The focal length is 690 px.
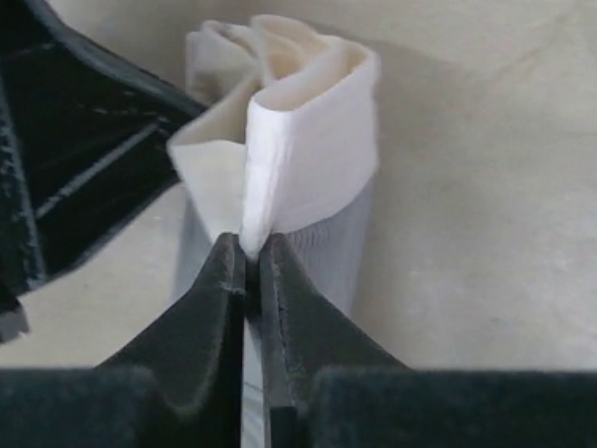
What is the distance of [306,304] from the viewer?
0.101m

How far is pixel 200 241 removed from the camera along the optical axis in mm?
250

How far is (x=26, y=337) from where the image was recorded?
0.276 metres

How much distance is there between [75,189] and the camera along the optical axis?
0.577 feet

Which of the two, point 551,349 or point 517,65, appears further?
point 551,349

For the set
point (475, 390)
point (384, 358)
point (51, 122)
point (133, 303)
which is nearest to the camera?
point (475, 390)

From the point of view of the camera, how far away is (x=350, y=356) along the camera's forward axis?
0.274ft

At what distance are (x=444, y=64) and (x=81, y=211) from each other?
12.0 cm

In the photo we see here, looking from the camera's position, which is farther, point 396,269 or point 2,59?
point 396,269

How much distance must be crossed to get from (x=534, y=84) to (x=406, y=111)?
1.57 inches

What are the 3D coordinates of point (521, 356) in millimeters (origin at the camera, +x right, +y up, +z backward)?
(77, -46, -246)

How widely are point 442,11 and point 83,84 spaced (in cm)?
11.4

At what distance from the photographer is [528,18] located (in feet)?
0.686

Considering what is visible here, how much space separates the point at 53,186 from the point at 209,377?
11.1cm

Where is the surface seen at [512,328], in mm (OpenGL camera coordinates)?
(72, -35, -241)

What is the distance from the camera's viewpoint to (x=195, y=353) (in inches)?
3.26

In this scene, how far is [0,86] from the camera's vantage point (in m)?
0.135
